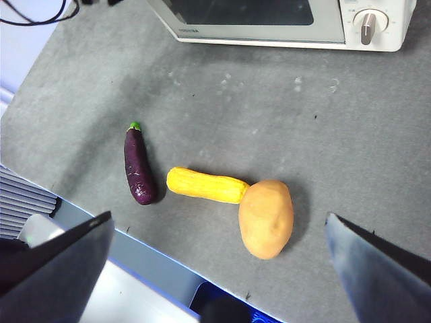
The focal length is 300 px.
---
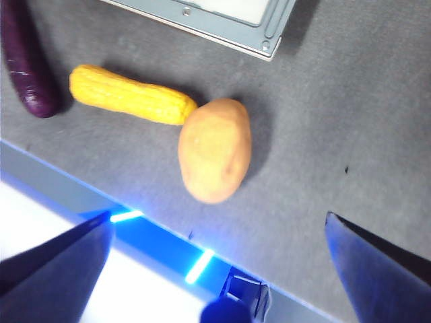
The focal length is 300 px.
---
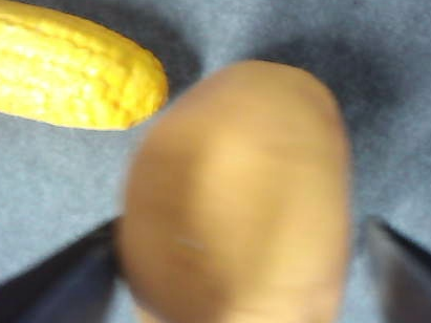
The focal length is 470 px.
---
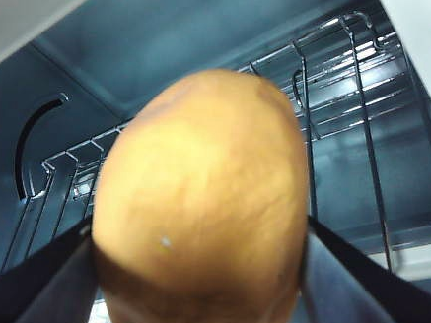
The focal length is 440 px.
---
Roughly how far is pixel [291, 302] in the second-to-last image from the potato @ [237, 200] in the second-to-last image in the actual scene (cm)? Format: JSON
{"estimate_cm": 2.5}
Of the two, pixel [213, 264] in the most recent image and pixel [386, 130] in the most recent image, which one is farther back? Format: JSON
{"estimate": "pixel [386, 130] in the most recent image"}
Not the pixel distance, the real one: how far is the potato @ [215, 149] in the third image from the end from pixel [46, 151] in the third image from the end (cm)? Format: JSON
{"estimate_cm": 23.0}
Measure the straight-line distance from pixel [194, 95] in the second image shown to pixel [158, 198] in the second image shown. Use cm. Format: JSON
{"estimate_cm": 11.4}
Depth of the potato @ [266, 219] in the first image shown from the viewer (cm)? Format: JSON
{"estimate_cm": 33.3}
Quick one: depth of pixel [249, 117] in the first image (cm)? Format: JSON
{"estimate_cm": 46.5}
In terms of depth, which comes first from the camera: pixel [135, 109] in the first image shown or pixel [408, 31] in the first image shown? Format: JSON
{"estimate": "pixel [408, 31] in the first image shown"}
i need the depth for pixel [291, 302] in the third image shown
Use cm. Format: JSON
{"estimate_cm": 10.4}
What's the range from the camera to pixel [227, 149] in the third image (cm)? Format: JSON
{"estimate_cm": 10.2}
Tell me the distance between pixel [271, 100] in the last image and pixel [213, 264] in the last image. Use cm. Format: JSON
{"estimate_cm": 4.3}
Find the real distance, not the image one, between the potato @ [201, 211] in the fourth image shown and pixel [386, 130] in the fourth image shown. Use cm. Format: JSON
{"estimate_cm": 19.9}
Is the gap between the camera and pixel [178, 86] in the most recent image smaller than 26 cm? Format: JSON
{"estimate": true}
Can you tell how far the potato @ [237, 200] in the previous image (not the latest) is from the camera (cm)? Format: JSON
{"estimate_cm": 10.0}
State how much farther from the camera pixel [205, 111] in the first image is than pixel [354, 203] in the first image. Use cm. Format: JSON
{"estimate_cm": 14.8}
